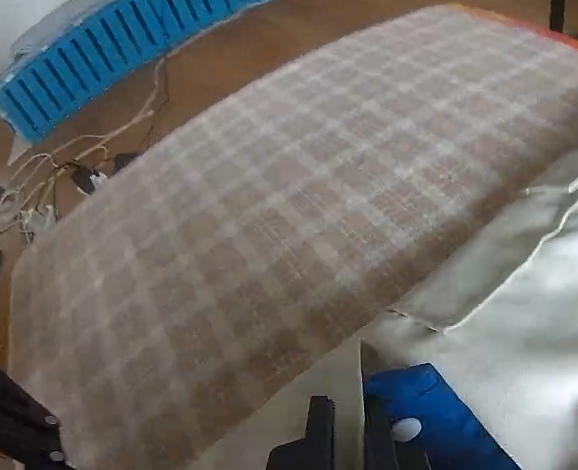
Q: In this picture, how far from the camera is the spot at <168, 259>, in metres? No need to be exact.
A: Approx. 0.31 metres.
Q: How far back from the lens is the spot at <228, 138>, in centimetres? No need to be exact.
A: Approx. 40 centimetres.
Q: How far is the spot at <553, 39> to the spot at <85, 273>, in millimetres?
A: Approx. 520 millimetres.
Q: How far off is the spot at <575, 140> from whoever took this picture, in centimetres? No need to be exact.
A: Approx. 26 centimetres.
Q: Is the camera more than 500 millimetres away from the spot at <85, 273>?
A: Nope.
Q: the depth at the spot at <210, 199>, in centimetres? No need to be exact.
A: Approx. 34 centimetres.
